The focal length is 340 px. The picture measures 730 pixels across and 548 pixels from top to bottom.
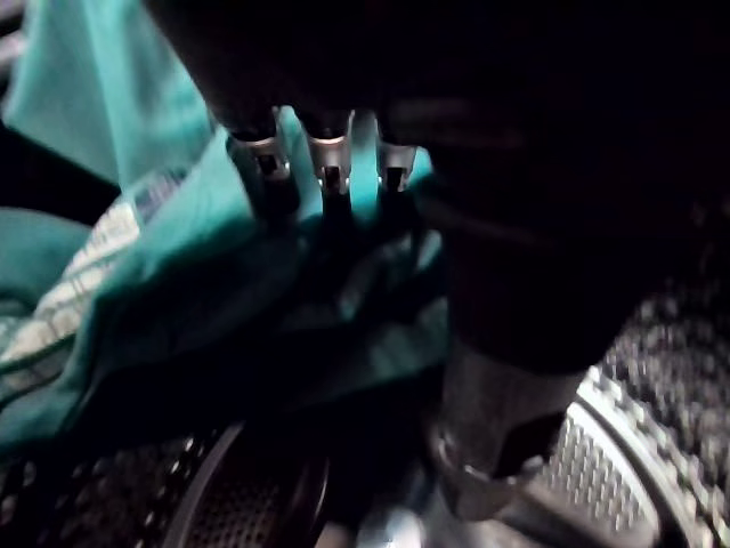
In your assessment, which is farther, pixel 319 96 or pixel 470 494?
pixel 470 494

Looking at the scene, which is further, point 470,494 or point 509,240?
point 470,494

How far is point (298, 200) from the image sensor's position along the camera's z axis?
13.2cm

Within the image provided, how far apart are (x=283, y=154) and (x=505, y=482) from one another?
0.414ft

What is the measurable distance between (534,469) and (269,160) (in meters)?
0.126

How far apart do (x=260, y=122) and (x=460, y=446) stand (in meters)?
0.110

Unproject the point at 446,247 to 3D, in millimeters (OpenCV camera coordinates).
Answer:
(15, -7, 70)

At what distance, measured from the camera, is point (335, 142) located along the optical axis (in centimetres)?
12.2

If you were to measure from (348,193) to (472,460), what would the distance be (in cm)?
10.0

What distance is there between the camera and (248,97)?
0.273 feet

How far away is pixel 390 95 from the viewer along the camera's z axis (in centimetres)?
6.2

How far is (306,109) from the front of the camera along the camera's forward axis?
0.269 feet

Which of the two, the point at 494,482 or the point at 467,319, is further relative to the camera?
the point at 494,482

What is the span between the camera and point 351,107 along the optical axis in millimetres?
74

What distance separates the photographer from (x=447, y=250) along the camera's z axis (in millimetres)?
69

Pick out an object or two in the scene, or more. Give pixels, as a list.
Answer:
- teal clothes (172, 285)

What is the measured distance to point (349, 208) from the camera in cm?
13.6

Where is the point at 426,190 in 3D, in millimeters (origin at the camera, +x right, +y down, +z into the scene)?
(10, -18, 69)
